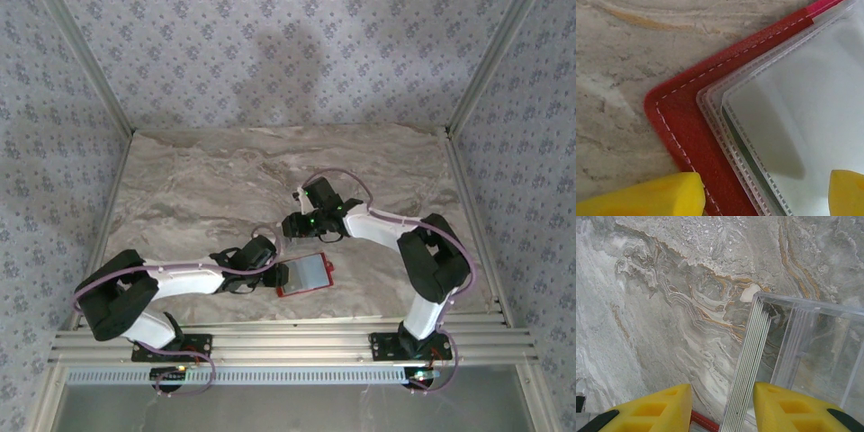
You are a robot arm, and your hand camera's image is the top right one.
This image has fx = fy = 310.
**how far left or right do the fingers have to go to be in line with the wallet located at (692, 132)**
That's 2.1 cm to the left.

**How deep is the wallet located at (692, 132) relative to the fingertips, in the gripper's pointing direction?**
Approx. 0.5 cm.

